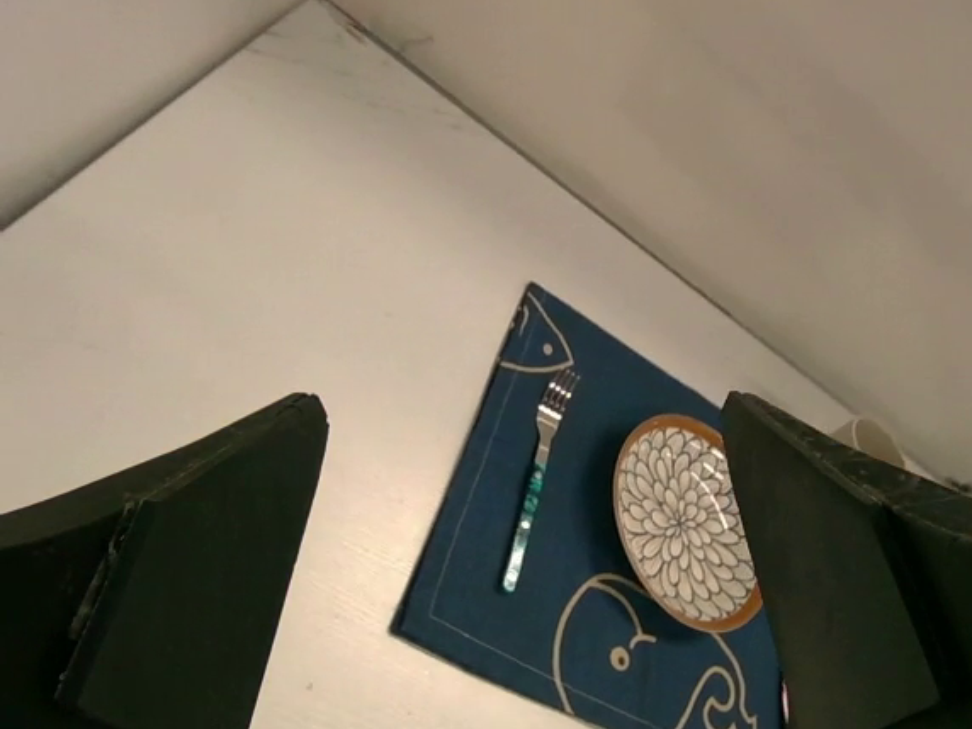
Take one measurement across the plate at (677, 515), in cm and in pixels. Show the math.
Actual span: about 19.8 cm
Edge pixels: (654, 419), (706, 630)
Span in the image = sqrt((706 - 654)^2 + (630 - 419)^2) = 217 px
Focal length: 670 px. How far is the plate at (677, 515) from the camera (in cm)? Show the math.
Depth = focal length * actual span / span in the image = 670 * 19.8 / 217 = 61.1 cm
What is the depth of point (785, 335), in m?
0.91
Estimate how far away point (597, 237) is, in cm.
79.8
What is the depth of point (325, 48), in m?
0.69
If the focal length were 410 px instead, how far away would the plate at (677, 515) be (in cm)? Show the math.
Depth = focal length * actual span / span in the image = 410 * 19.8 / 217 = 37.4 cm
